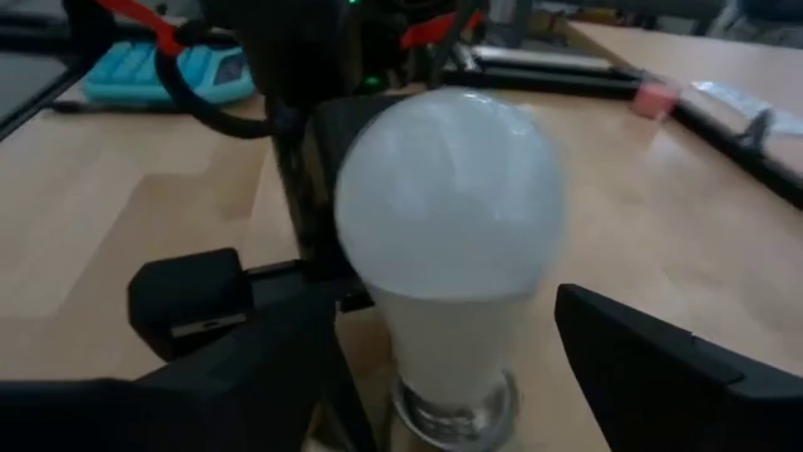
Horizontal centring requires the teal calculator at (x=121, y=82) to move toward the right.
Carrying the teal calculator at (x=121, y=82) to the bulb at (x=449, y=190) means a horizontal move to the right in the frame.
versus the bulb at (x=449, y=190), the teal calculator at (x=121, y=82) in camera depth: farther
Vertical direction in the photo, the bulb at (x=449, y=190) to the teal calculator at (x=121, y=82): up.
